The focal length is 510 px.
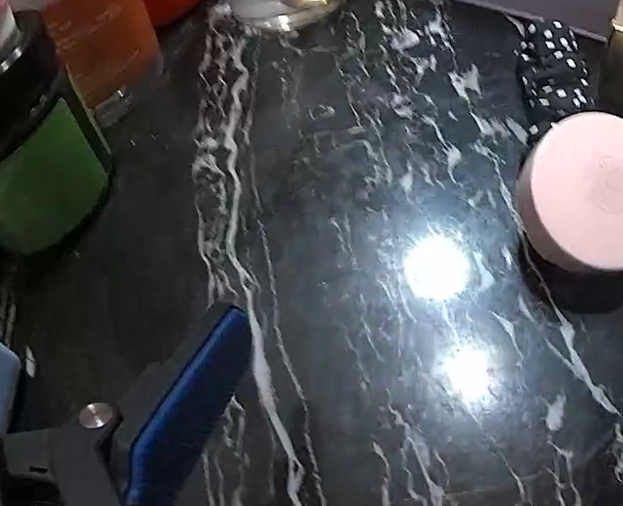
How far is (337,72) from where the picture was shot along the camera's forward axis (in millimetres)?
226

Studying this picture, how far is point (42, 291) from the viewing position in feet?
0.616

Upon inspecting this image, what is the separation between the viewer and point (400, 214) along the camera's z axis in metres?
0.173

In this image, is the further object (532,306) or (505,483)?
(532,306)

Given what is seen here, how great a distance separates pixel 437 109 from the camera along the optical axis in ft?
0.652

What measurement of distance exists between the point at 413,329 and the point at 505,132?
92mm

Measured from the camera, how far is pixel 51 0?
0.178 metres

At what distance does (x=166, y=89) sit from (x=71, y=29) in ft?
0.215

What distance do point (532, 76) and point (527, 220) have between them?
0.080 meters

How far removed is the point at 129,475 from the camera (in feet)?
0.238

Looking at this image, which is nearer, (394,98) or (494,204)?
(494,204)

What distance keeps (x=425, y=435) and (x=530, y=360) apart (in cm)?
3.8

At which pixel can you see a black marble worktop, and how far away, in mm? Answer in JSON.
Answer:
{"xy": [366, 183], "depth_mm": 184}

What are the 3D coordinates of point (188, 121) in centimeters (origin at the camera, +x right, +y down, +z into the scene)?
(-6.0, -5.8, 22.7)

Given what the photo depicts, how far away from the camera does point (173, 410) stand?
87 millimetres

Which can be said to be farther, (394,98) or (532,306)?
(394,98)

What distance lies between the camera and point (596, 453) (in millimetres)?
114

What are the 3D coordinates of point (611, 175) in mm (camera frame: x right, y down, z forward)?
(86, -21, 125)
